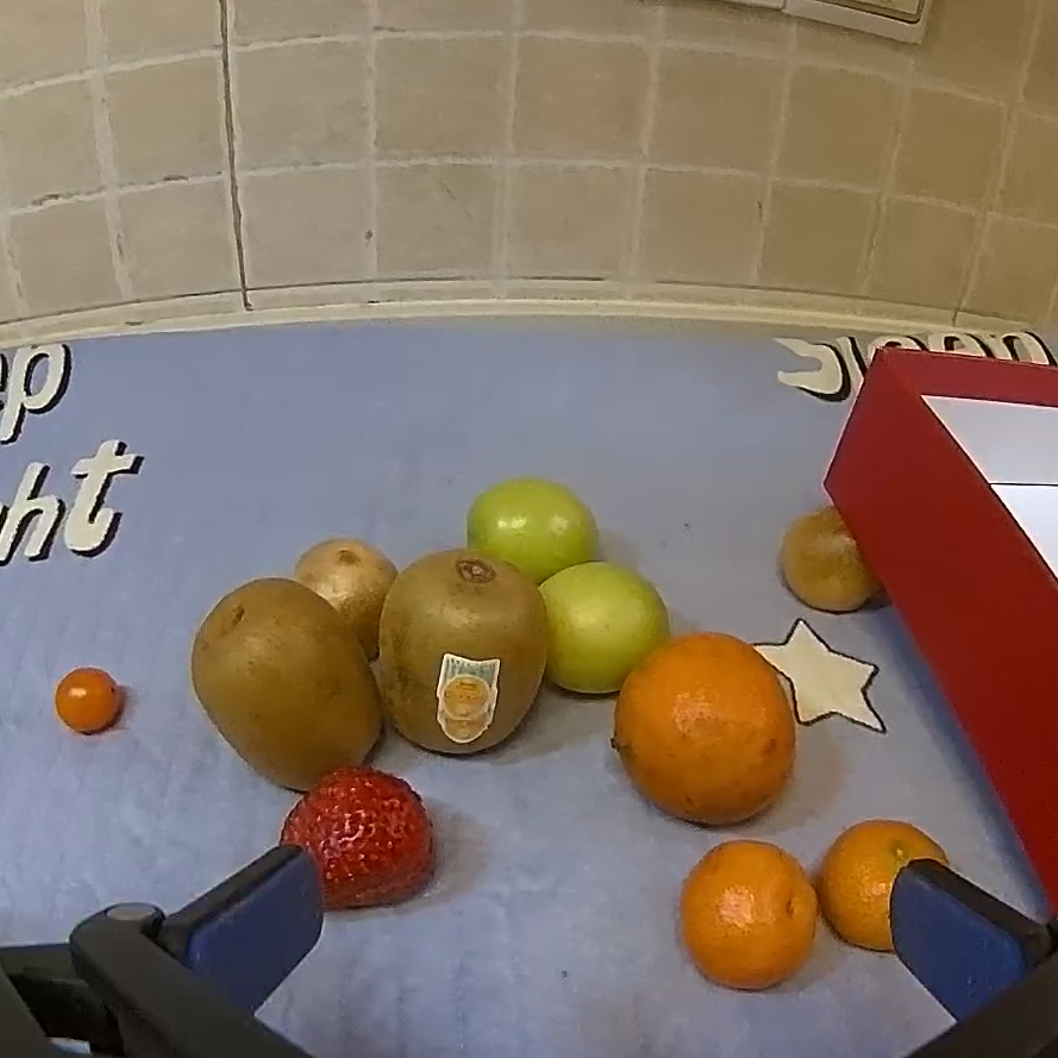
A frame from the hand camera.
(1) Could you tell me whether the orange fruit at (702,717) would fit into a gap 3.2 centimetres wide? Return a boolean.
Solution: False
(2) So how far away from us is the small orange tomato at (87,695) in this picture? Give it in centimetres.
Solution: Around 26.5 centimetres
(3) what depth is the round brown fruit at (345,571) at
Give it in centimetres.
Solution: Around 29.3 centimetres
